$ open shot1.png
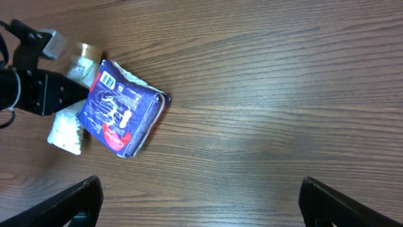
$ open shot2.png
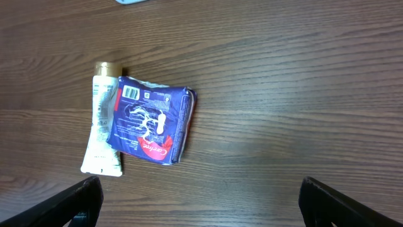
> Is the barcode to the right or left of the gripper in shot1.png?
left
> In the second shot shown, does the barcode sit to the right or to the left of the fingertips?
left
